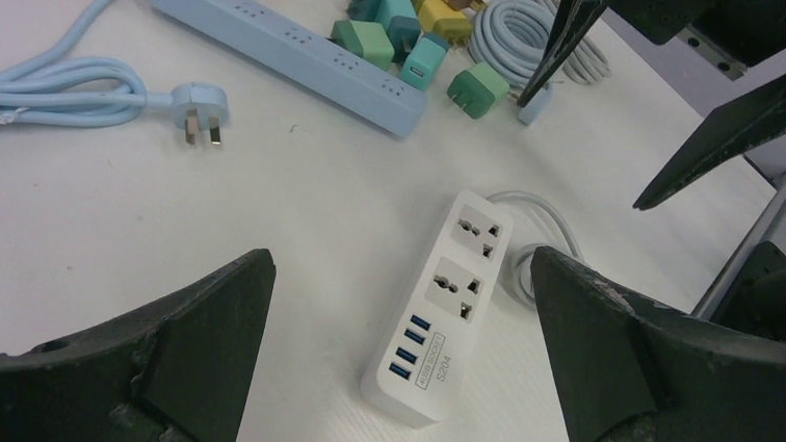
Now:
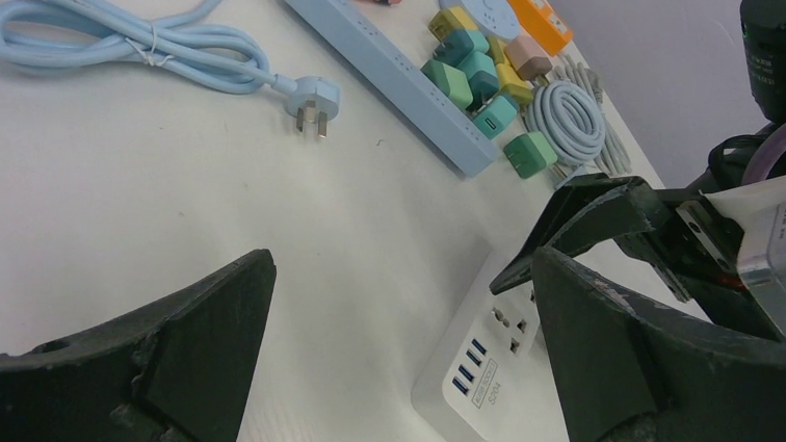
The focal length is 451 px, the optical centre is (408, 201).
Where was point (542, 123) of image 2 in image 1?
[487, 51]
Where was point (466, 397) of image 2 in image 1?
[408, 381]
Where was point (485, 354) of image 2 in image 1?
[428, 329]
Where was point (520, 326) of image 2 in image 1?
[472, 287]
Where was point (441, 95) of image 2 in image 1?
[351, 57]
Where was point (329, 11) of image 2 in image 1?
[200, 5]
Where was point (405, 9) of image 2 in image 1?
out of view
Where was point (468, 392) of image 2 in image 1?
[410, 375]
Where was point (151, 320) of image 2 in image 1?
on the gripper
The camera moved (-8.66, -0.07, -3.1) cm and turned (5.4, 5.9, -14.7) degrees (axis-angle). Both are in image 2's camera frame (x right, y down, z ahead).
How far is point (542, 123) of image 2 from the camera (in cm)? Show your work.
Match in image 1: (487, 51)
Lens distortion: small
Without the rotation = (487, 51) rotated by (-5.4, -5.9, 14.7) degrees = (468, 116)
Parallax in x = 468 - 542 = -74 px
Pixels from centre = 468 - 408 = 60 px
Depth = (focal length * move right - pixels from centre * move ahead) / parallax = (451 * (-8.66) - 60 * (-3.1)) / (-74) = (-3905.66 - (-186)) / (-74) = -3719.66 / (-74) = 50.3 cm
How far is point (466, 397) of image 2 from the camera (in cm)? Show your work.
Match in image 1: (408, 381)
Lens distortion: small
Without the rotation = (408, 381) rotated by (-5.4, -5.9, 14.7) degrees = (307, 422)
Parallax in x = 307 - 466 = -159 px
Pixels from centre = 307 - 408 = -101 px
Depth = (focal length * move right - pixels from centre * move ahead) / parallax = (451 * (-8.66) - (-101) * (-3.1)) / (-159) = (-3905.66 - 313.1) / (-159) = -4218.76 / (-159) = 26.5 cm
